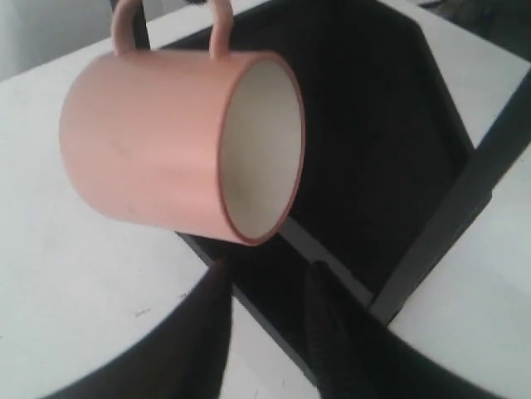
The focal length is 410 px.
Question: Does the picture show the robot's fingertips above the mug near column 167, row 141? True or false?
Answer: False.

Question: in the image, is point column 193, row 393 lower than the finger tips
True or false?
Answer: True.

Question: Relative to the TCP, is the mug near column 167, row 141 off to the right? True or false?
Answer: False.

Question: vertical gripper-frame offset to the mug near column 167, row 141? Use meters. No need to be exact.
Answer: Around 0.03 m up, I think.

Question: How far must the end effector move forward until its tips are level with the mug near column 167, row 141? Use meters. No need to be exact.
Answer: Still 0.05 m.

